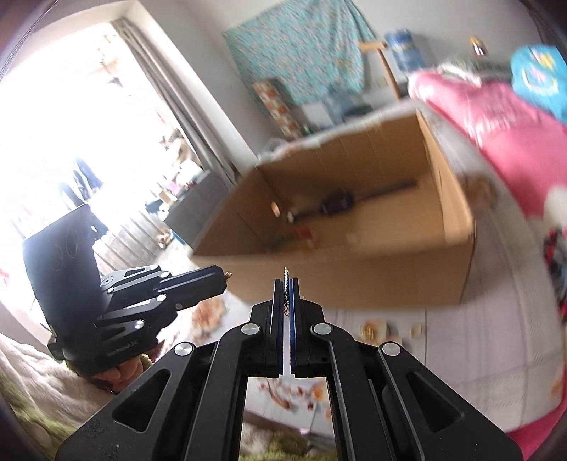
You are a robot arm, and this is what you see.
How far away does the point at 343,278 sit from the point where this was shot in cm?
17 centimetres

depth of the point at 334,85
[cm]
166 centimetres

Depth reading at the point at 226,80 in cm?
163 centimetres

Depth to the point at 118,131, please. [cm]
179 centimetres

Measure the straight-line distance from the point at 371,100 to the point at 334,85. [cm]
37 centimetres

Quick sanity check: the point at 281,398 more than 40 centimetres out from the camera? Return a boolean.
False

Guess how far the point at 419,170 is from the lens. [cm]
28 centimetres

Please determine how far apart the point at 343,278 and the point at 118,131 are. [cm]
291 centimetres

